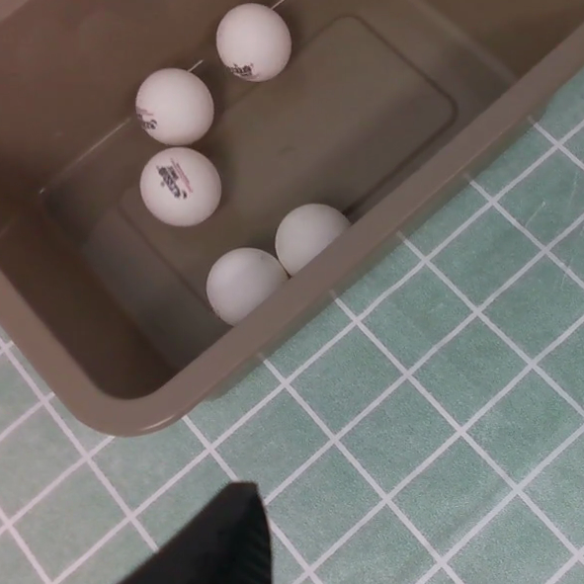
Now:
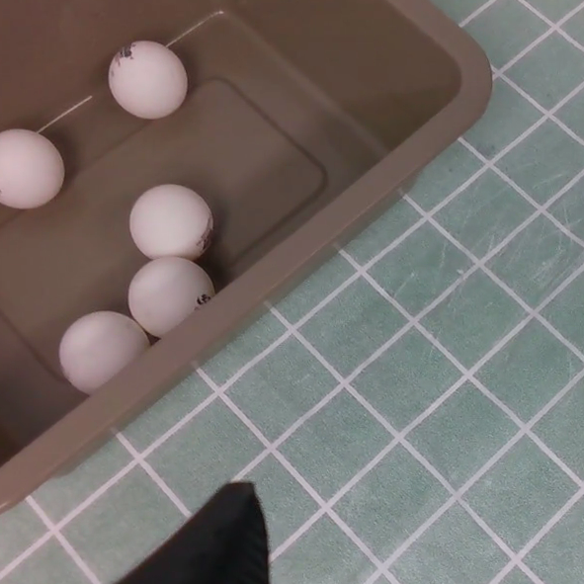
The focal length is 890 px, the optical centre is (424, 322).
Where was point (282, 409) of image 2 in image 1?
[417, 337]
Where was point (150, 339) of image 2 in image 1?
[287, 275]
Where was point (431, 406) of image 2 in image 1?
[564, 333]
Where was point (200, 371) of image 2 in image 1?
[338, 300]
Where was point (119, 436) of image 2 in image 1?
[265, 362]
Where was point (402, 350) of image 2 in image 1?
[534, 278]
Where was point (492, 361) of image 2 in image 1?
out of view
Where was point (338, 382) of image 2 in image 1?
[471, 311]
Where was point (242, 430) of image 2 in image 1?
[379, 357]
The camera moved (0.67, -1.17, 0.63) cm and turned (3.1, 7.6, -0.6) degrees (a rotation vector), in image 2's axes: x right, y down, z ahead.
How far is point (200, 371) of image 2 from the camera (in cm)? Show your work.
Match in image 1: (338, 300)
Lens distortion: small
Corrected for the turn = (338, 300) rotated by (-3.1, -7.6, 0.6) degrees = (217, 347)
Parallax in y = 347 − 371 = -24 px
Pixels from centre = 347 − 322 = 25 px
Depth = (focal length × move down − pixels from centre × move ahead) ÷ parallax = (890 × (-1.17) − 25 × 0.63) ÷ (-24) = (-1041.3 − 15.75) ÷ (-24) = -1057.05 ÷ (-24) = 44.0 cm
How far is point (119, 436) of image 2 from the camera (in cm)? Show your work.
Match in image 1: (265, 362)
Lens distortion: small
Corrected for the turn = (265, 362) rotated by (-3.1, -7.6, 0.6) degrees = (138, 410)
Parallax in y = 410 − 436 = -26 px
Pixels from centre = 410 − 322 = 88 px
Depth = (focal length × move down − pixels from centre × move ahead) ÷ parallax = (890 × (-1.17) − 88 × 0.63) ÷ (-26) = (-1041.3 − 55.44) ÷ (-26) = -1096.74 ÷ (-26) = 42.2 cm
